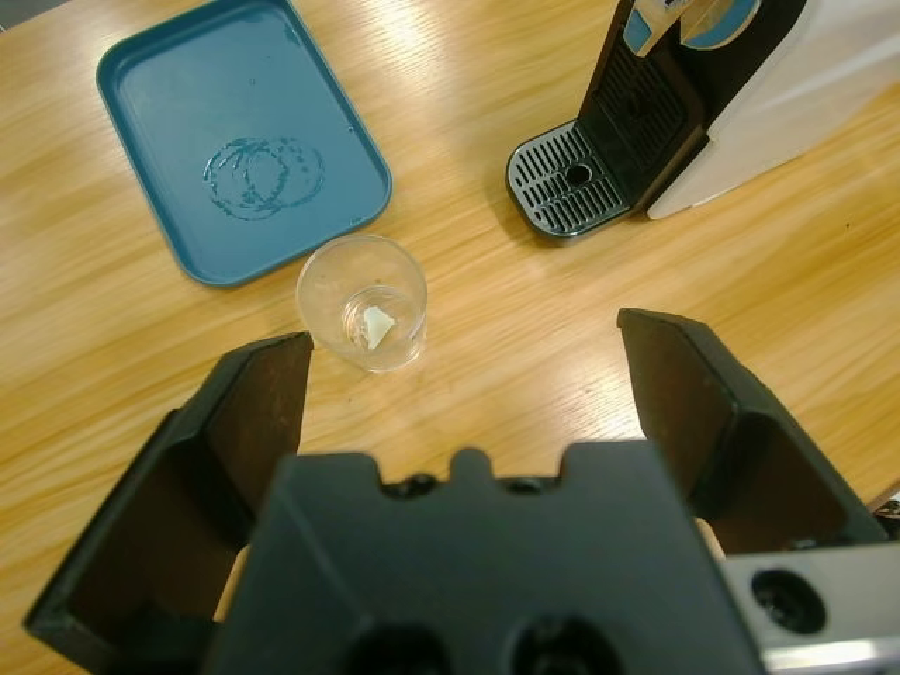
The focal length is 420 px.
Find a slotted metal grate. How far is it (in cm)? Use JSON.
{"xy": [564, 189], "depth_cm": 31.6}
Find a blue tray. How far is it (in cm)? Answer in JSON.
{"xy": [258, 162], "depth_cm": 32.8}
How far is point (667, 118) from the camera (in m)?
0.241
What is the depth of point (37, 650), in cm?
26.5
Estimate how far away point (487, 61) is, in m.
0.357
